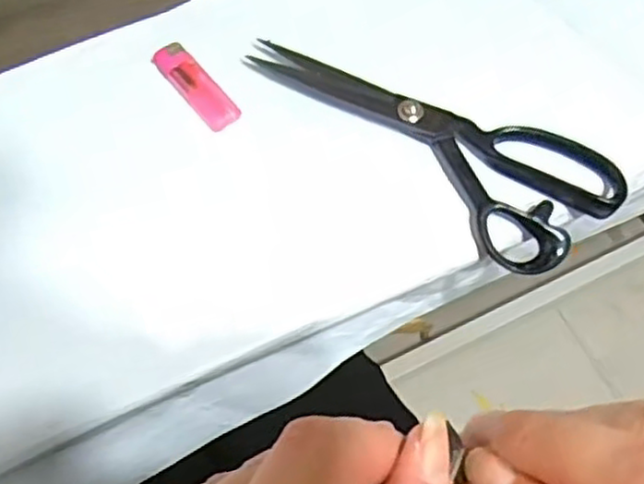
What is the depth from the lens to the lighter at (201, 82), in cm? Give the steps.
Edges: (161, 48), (230, 125)
Real span parallel to the image plane ≈ 7.0 cm
Span in the image = √((230 − 161)² + (125 − 48)²) = 103 px
Focal length ≈ 700 px
Distance = focal length × real span ÷ span in the image = 700 × 7.0 ÷ 103 = 47.6 cm
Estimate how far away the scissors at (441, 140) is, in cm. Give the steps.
Edges: (258, 41), (609, 217)
Real span parallel to the image plane ≈ 25.2 cm
Span in the image = √((609 − 258)² + (217 − 41)²) = 393 px
Distance = focal length × real span ÷ span in the image = 700 × 25.2 ÷ 393 = 44.9 cm
